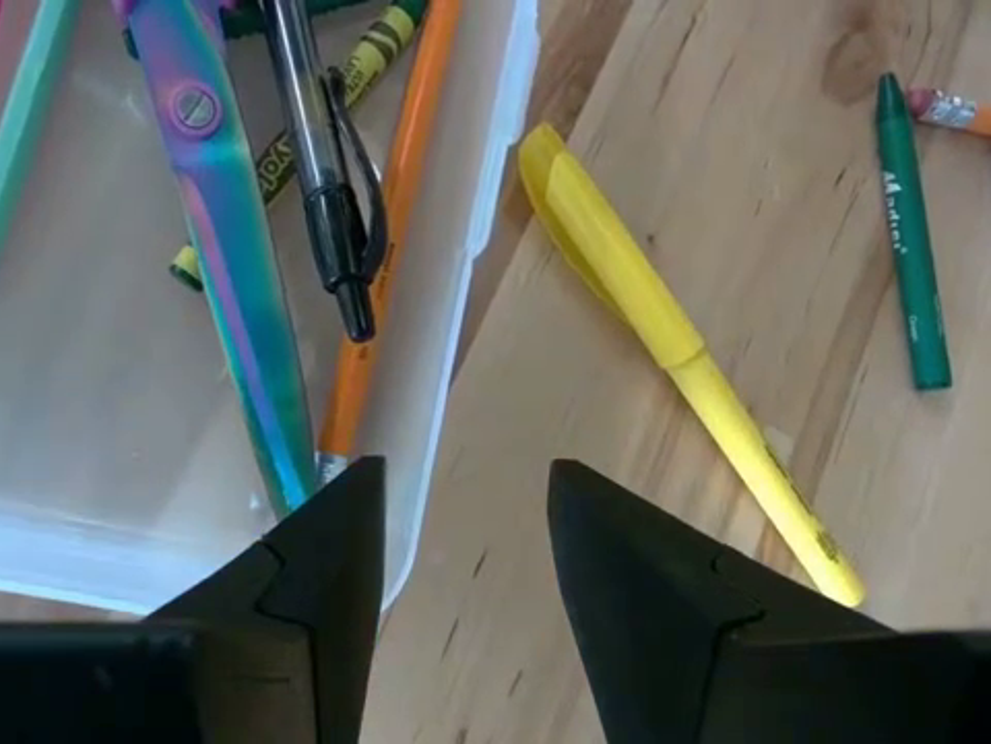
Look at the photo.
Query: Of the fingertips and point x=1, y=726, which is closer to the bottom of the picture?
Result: point x=1, y=726
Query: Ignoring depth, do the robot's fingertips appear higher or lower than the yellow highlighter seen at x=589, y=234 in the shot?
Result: lower
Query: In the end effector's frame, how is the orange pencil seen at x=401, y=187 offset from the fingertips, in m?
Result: left by 0.014, up by 0.044, forward by 0.060
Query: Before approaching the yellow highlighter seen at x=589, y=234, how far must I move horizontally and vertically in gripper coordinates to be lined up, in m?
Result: right by 0.029, up by 0.034
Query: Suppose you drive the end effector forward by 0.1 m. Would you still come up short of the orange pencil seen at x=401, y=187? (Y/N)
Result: N
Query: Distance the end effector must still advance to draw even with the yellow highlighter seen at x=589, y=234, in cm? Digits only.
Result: 5.8
